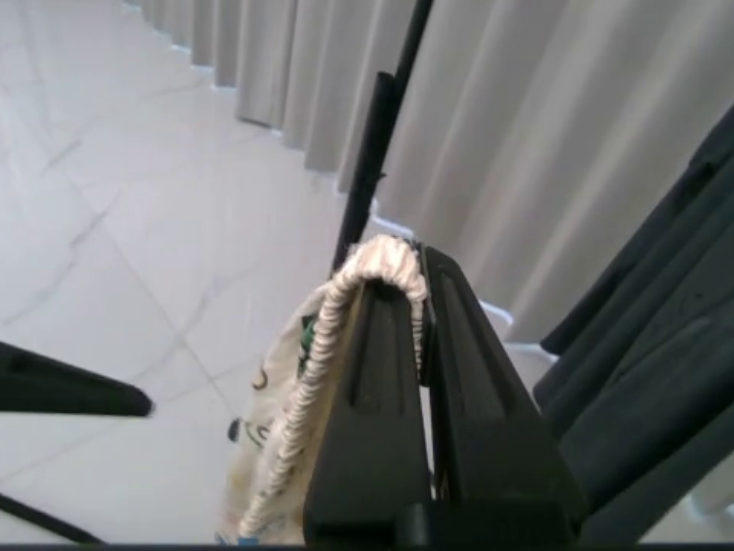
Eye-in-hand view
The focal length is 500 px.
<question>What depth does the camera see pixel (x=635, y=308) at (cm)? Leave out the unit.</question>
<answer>52.4</answer>
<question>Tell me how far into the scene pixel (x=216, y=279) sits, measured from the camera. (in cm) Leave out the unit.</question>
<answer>133.4</answer>
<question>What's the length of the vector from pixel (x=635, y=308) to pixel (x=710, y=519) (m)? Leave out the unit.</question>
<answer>0.947</answer>
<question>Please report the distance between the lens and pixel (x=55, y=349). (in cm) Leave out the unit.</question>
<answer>107.9</answer>
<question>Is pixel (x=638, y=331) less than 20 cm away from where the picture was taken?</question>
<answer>No.</answer>
